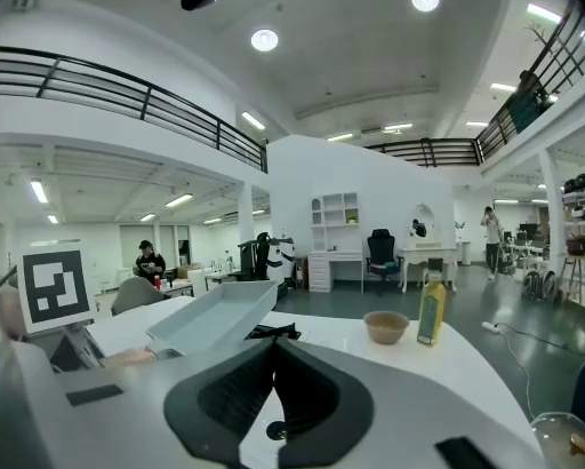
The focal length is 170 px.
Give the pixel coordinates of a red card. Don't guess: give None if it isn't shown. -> None
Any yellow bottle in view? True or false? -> true
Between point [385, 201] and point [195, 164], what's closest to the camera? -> Of point [385, 201] and point [195, 164], nearest the camera position is point [195, 164].
